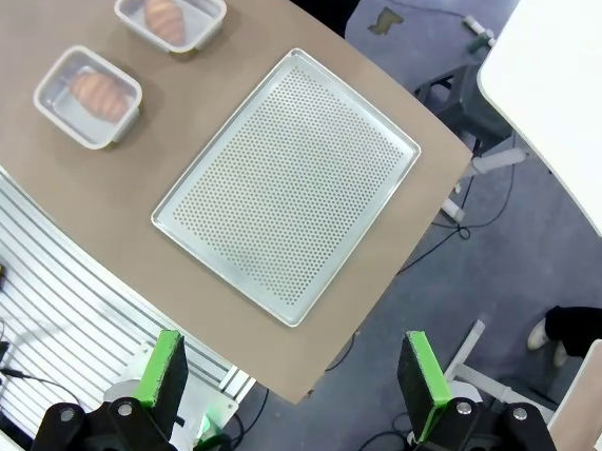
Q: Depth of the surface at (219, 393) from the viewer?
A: 734 millimeters
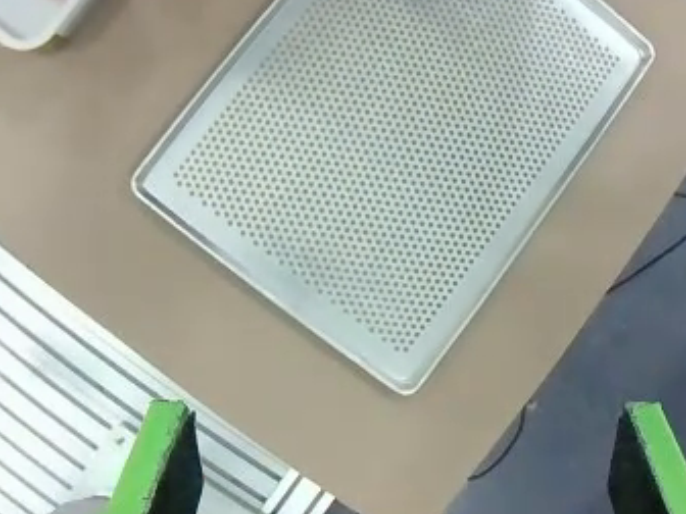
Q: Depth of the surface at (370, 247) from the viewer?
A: 642 millimeters
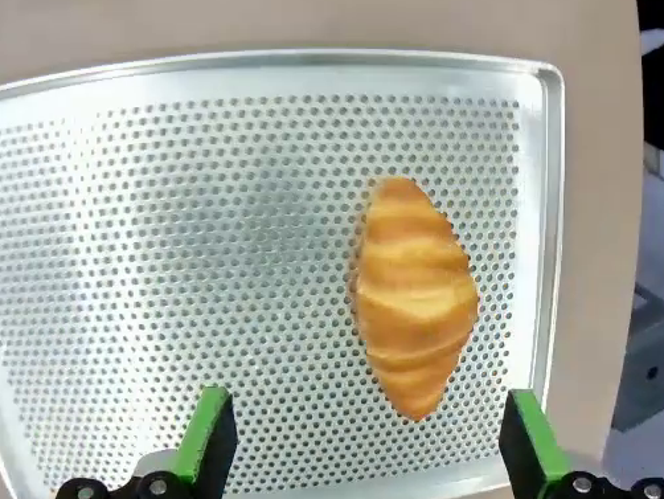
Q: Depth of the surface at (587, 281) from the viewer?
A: 310 millimeters
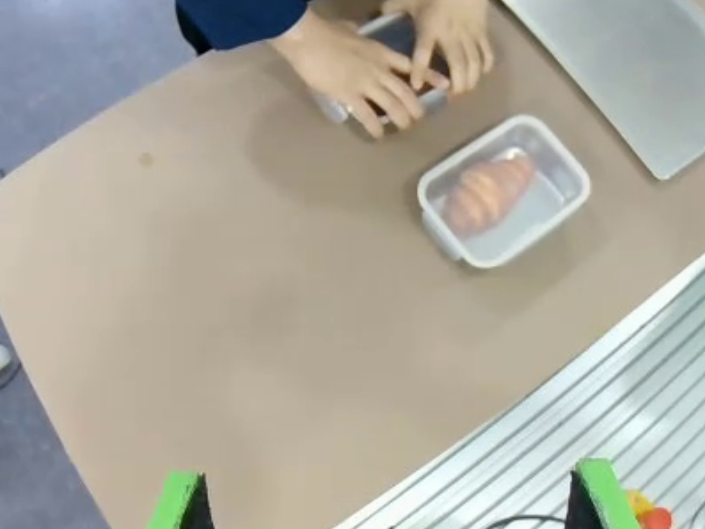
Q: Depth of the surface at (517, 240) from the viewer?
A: 701 millimeters
